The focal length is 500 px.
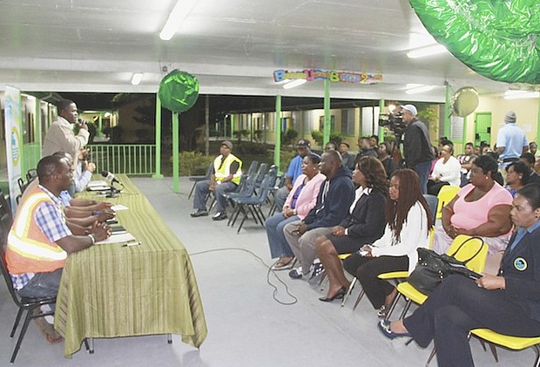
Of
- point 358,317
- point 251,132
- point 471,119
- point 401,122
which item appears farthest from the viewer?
point 251,132

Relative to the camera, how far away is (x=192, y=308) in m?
3.11

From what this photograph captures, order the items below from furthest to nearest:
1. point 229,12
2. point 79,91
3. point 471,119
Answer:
point 471,119, point 79,91, point 229,12

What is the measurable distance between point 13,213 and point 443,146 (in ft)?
19.2

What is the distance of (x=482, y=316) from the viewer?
261cm

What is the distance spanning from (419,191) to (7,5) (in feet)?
14.8

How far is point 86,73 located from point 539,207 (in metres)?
10.6

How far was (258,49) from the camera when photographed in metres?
7.85

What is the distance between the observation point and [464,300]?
2708 millimetres

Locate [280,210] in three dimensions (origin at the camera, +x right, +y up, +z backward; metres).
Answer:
(0.15, -0.39, -7.28)

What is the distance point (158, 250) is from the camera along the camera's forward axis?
304 centimetres

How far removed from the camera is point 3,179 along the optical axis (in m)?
12.8

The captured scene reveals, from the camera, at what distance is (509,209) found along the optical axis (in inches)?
150

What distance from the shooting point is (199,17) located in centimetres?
567

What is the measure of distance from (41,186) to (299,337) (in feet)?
6.46

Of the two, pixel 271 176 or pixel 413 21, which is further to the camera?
pixel 271 176

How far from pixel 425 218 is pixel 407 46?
462cm

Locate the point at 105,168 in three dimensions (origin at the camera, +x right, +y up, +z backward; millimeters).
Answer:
(-4895, 441, -14931)

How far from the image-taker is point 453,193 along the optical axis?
16.1 feet

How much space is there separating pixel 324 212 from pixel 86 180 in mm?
2858

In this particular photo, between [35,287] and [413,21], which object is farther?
[413,21]

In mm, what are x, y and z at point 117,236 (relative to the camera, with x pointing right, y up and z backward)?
(-1028, -357, -3368)

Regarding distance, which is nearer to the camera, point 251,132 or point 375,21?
point 375,21
